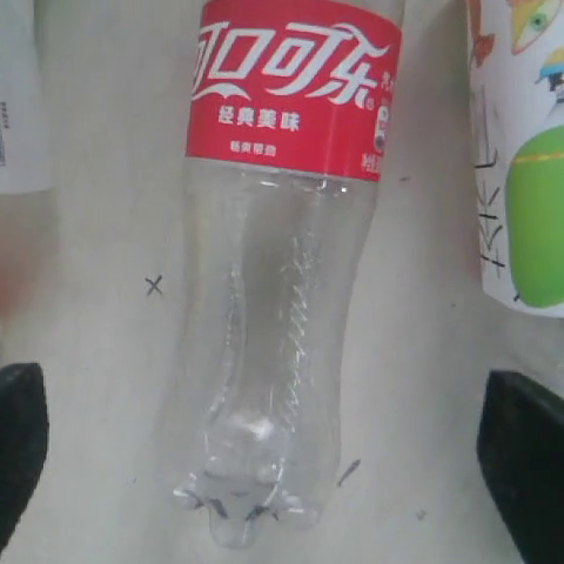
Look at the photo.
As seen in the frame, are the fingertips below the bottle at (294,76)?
yes
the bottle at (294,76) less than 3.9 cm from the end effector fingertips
no
